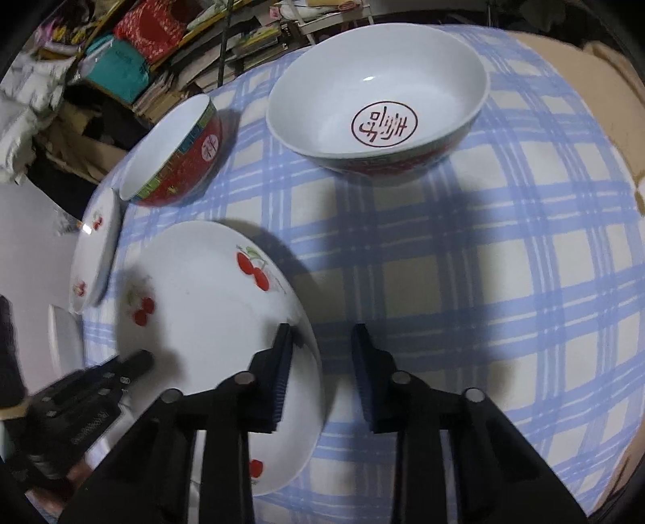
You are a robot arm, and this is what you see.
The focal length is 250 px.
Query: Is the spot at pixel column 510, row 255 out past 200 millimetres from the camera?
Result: no
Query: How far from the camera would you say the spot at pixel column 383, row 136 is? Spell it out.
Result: one hundred thirty-one millimetres
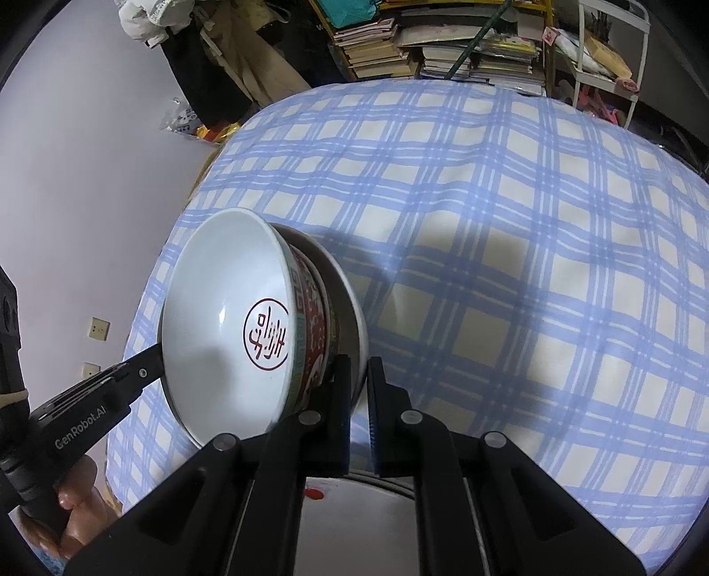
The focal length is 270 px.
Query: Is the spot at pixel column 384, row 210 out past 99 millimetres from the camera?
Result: yes
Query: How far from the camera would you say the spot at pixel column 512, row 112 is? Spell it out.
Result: one hundred eighty-six millimetres
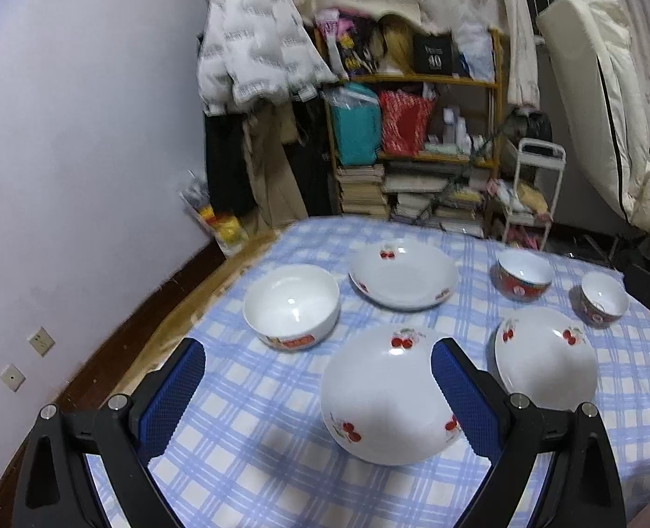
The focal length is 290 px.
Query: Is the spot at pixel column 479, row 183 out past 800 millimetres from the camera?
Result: yes
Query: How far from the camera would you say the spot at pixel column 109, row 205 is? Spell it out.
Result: eight hundred forty-five millimetres
